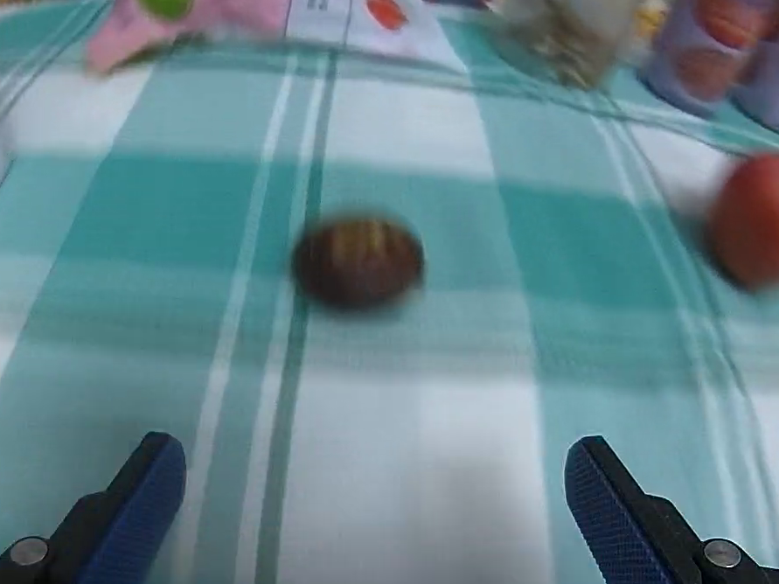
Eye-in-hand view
(1) To bring the camera into contact with one of the small dark brown fruit at (x=359, y=262) or the pink packet at (x=196, y=4), which needs less travel?
Solution: the small dark brown fruit
(2) Which way should a wrist camera swing, right or left, to re-center its view from the small dark brown fruit at (x=359, y=262) to the pink packet at (x=196, y=4)?
Solution: left
(3) Which direction, right or left in the image, do you nudge the red apple to move it nearer the pink packet at (x=196, y=4)?
Solution: left
(4) After rotating the frame by 180°, which direction from the red apple, right or left, would you look to find the small dark brown fruit at (x=359, y=262)?
Solution: right
(5) If someone denied that the small dark brown fruit at (x=359, y=262) is nearer the camera than the pink packet at (x=196, y=4), would they be wrong or right?
Solution: wrong
(6) Taking the top-left corner as the origin, which would have the maximum y pixel coordinate, the pink packet at (x=196, y=4) or the red apple?
Solution: the red apple
